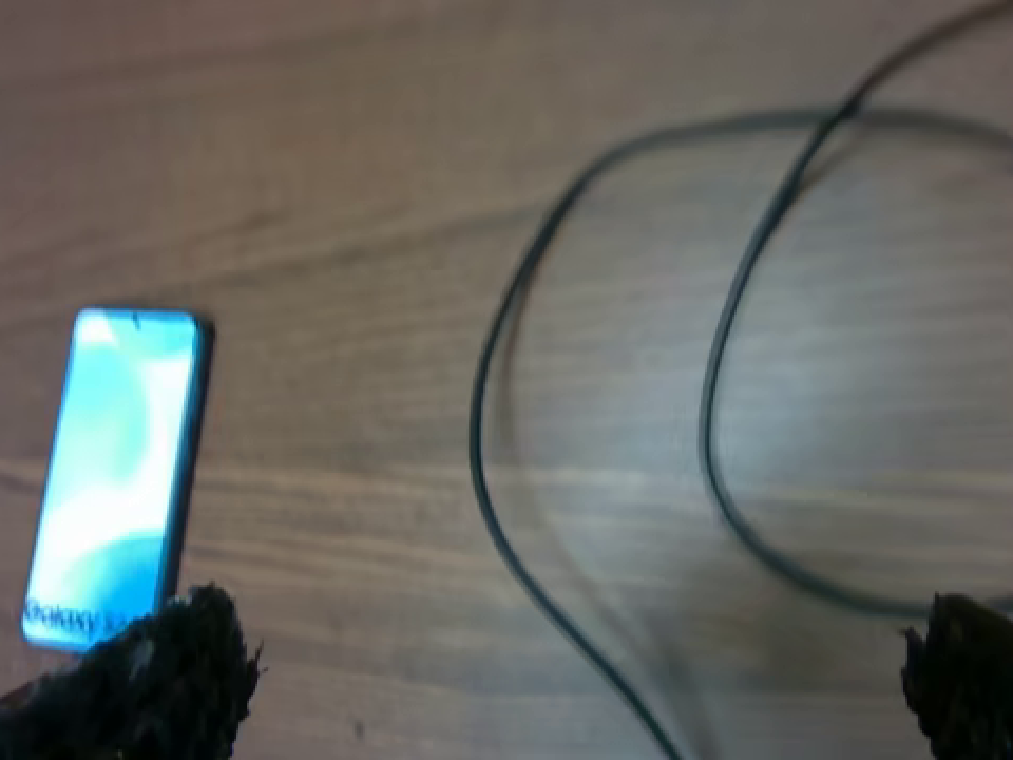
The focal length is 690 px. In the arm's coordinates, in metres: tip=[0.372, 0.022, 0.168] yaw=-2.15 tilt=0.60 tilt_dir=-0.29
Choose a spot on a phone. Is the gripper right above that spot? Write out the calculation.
Phone: at (125, 440)
Going straight down, the gripper lands at: (684, 531)
Error right in the image ≈ -0.265 m
Error up in the image ≈ 0.036 m
Image right, in the arm's axes = (cos(yaw), sin(yaw)) = (cos(-2.15), sin(-2.15)) = (-0.547, -0.837)
Image up, in the arm's axes = (-sin(yaw), cos(yaw)) = (0.837, -0.547)
Move = error right · image right + error up · image up = -0.265 · (-0.547, -0.837) + 0.036 · (0.837, -0.547) = (0.175, 0.202) m
Target = tip + move = (0.372, 0.022) + (0.175, 0.202) = (0.547, 0.224) m
Distance to move = √(0.175² + 0.202²) = 0.267 m
Lined up (within 0.02 m)? 0.267 ≥ 0.02, so no
